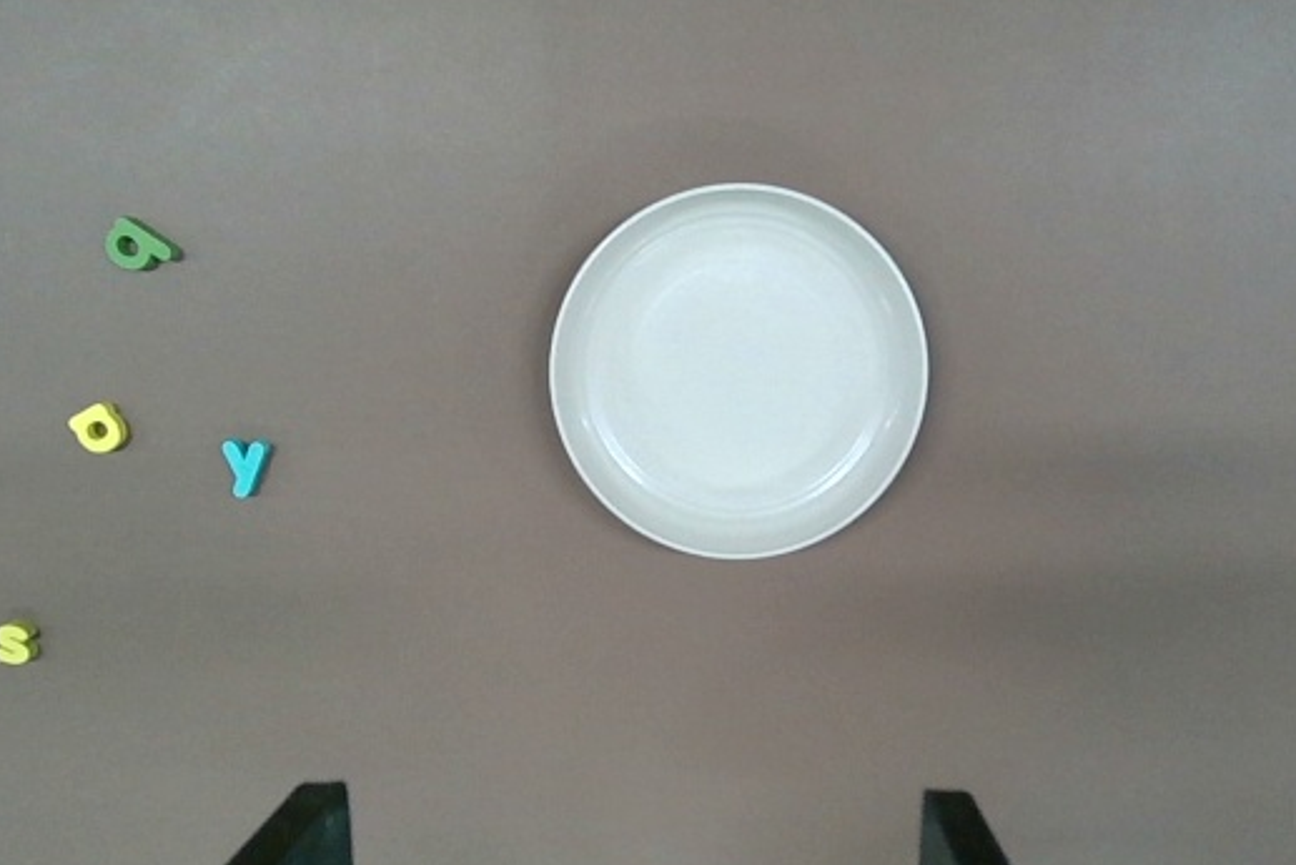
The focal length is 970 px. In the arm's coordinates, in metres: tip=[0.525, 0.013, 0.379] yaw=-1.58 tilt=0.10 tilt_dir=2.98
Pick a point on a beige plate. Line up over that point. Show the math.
Beige plate: at (740, 367)
Where the gripper would land: (691, 422)
Error right in the picture ≈ 0.027 m
Error up in the picture ≈ 0.030 m
Picture right, in the arm's axes = (cos(yaw), sin(yaw)) = (cos(-1.58), sin(-1.58)) = (-0.009, -1.000)
Picture up, in the arm's axes = (-sin(yaw), cos(yaw)) = (1.000, -0.009)
Move = error right × picture right + error up × picture up = 0.027 × (-0.009, -1.000) + 0.030 × (1.000, -0.009) = (0.030, -0.027) m
Goal = tip + move = (0.525, 0.013) + (0.030, -0.027) = (0.555, -0.014) m
Distance to move = √(0.030² + (-0.027)²) = 0.040 m
Lined up already (within 0.02 m)? 0.040 ≥ 0.02, so no
